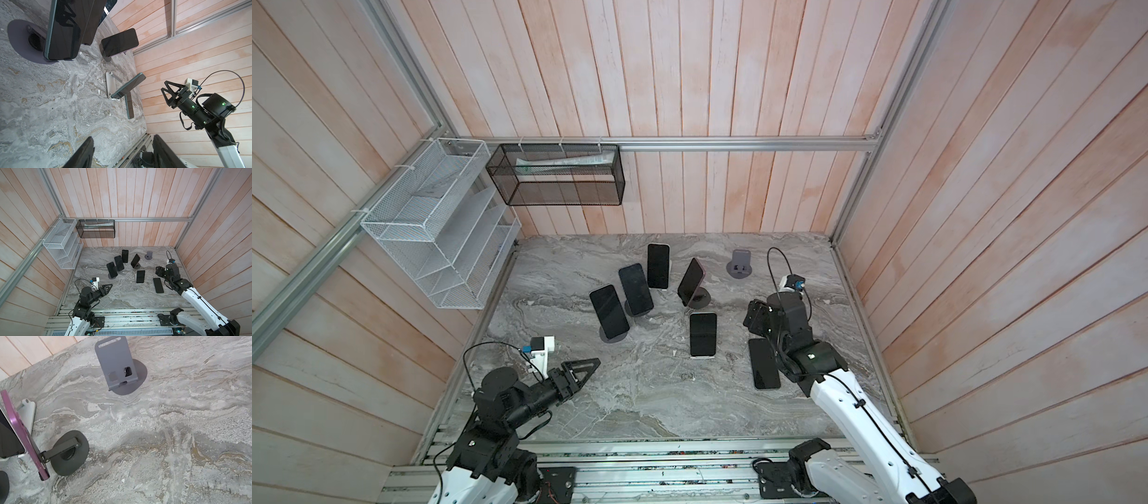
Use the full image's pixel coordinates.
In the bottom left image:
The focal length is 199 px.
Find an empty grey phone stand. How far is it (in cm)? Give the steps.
Pixel: (117, 362)
Edge pixels: (101, 366), (131, 356)
Apparent size = √((131 - 101)² + (366 - 356)²) = 32 px
Real size ≈ 5.7 cm
Depth = focal length × real size / apparent size = 199 × 5.7 / 32 = 35.4 cm
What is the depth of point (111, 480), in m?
0.331
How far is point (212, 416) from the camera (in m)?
0.316
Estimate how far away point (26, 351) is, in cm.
53.3
